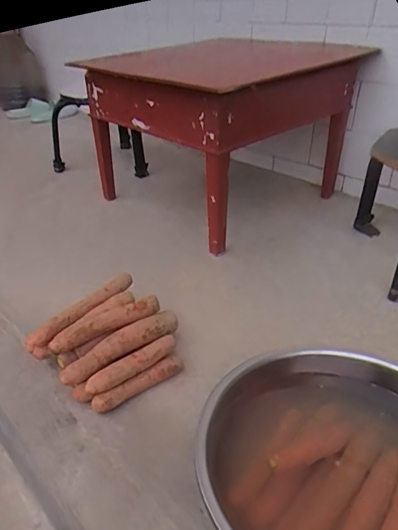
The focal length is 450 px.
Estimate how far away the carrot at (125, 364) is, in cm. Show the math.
Edges: (85, 390), (175, 340)
Real span ≈ 18.6 cm
Apparent span = √((175 − 85)² + (390 − 340)²) = 103 px
Depth = focal length × real span ÷ apparent span = 450 × 18.6 ÷ 103 = 81.3 cm
